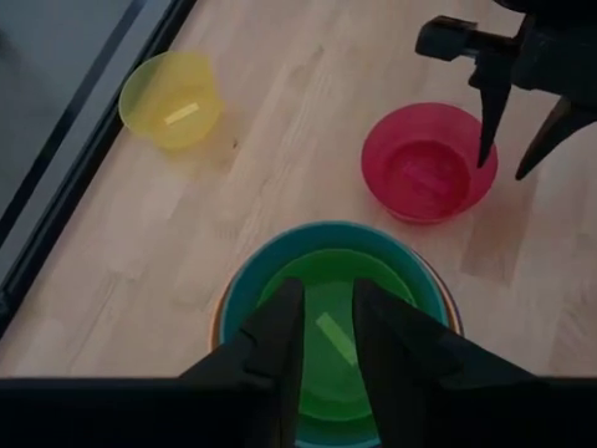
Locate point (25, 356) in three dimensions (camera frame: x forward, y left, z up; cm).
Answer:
(43.0, 29.7, -14.4)

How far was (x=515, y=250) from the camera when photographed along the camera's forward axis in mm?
366

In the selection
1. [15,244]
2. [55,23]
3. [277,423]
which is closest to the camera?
[277,423]

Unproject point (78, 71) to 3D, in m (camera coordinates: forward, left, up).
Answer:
(1.682, 0.925, 0.642)

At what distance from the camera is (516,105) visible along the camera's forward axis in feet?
1.367

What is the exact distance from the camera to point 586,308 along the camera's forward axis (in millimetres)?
339

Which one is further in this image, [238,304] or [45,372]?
[45,372]

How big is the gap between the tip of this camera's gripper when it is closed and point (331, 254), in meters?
0.203

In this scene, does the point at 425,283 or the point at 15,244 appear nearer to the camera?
the point at 425,283

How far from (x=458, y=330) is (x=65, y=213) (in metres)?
0.444

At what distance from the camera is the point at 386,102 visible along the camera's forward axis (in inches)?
17.71

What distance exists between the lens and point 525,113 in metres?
0.411

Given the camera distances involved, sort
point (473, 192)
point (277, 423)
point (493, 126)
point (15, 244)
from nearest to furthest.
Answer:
point (277, 423)
point (493, 126)
point (473, 192)
point (15, 244)

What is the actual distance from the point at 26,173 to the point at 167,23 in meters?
1.314

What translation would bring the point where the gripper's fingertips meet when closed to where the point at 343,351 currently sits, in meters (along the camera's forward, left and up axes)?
(0.203, -0.026, -0.079)

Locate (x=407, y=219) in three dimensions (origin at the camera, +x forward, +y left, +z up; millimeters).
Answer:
(387, -104, 4)

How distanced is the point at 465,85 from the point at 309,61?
184mm

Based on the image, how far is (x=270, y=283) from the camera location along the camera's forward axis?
1.000ft

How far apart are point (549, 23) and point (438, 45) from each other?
73 millimetres

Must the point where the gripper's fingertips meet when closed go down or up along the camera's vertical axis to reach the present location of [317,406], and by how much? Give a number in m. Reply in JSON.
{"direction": "down", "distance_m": 0.110}

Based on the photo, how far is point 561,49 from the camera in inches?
8.63

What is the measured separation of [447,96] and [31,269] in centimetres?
50.5

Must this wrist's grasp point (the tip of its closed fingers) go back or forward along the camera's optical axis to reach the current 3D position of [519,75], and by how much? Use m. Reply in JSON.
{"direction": "forward", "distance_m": 0.127}

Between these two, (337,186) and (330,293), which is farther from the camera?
(337,186)

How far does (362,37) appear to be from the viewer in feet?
1.608

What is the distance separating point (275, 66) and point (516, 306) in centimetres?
37.8

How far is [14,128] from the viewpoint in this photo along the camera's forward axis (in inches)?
64.43
